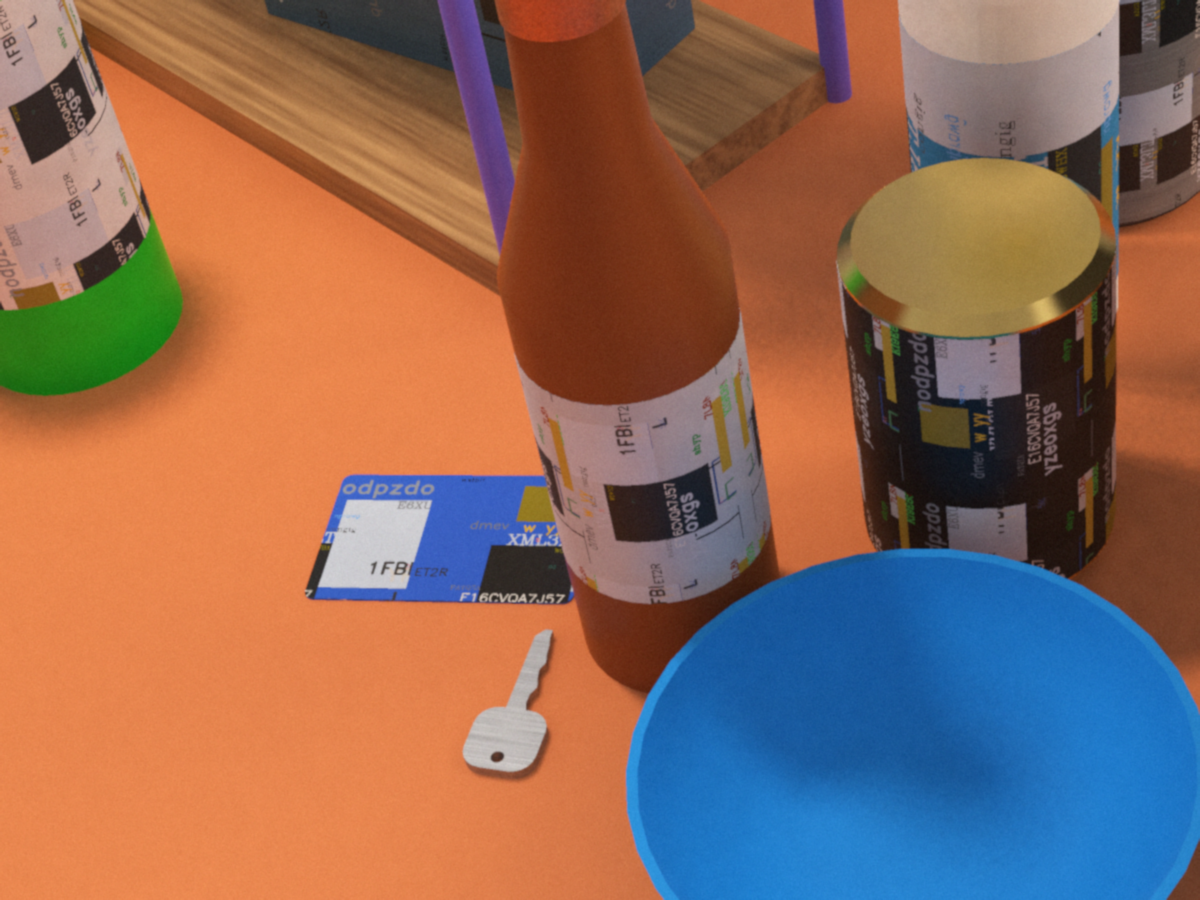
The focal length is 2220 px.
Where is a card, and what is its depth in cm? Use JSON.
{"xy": [442, 542], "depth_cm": 69.7}
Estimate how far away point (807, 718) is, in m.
0.611
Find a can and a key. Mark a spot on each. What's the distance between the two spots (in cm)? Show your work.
Can: at (984, 362), depth ≈ 57.6 cm
Key: at (512, 724), depth ≈ 63.6 cm
Difference across the image ≈ 16.1 cm
Depth difference = 63.6 - 57.6 = 6.0 cm
Total distance = √(difference across the image² + depth difference²) = √(16.1² + 6.0²) = 17.2 cm
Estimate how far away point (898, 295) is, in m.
0.580
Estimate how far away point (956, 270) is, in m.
0.584
